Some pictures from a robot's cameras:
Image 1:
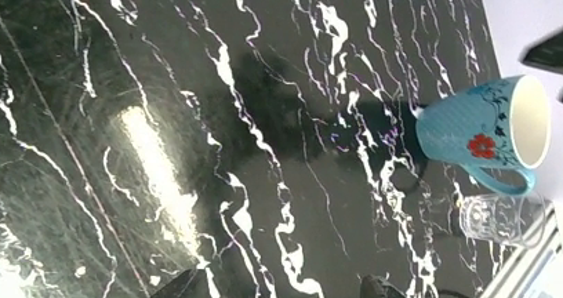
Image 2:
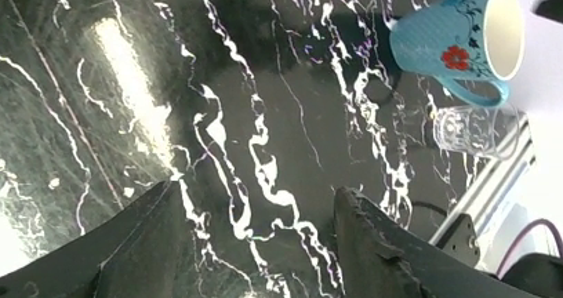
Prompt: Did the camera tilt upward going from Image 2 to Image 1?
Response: yes

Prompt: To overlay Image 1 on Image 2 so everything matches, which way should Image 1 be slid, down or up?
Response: up

